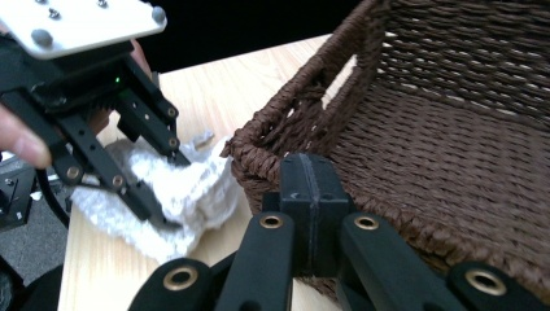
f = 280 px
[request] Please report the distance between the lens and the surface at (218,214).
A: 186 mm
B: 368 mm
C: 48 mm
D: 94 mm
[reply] A
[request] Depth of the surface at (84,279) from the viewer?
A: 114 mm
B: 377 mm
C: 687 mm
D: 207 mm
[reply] D
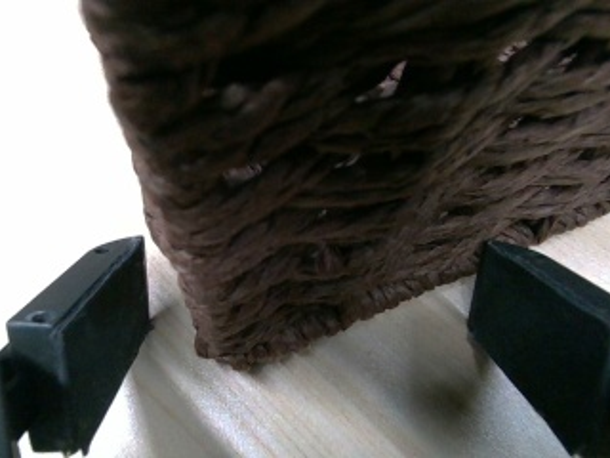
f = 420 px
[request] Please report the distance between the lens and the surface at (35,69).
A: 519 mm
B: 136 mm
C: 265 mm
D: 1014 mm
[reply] B
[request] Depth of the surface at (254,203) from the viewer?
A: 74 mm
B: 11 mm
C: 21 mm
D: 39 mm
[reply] D
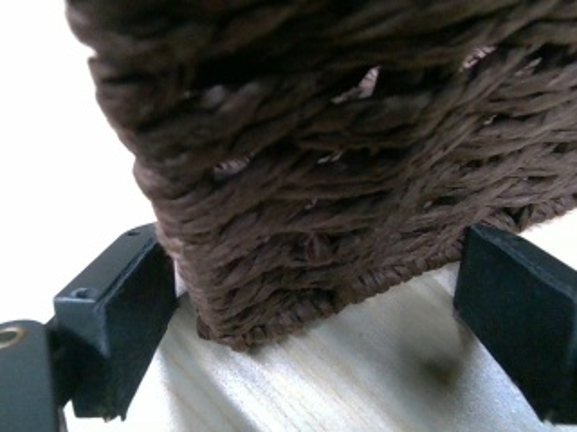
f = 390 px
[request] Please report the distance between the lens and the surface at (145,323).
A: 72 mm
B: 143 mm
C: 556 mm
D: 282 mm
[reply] A
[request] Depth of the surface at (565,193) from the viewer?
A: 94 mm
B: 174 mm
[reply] A
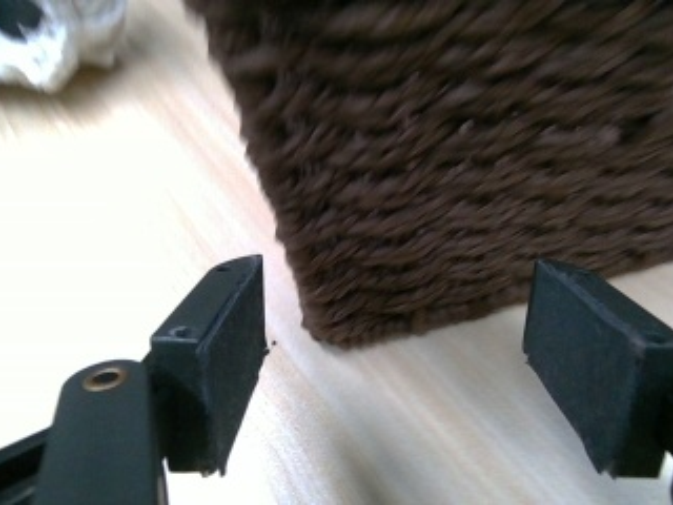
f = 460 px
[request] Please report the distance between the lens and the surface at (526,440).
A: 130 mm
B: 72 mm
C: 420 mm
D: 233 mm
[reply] A
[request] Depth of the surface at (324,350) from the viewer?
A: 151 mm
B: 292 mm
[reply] A
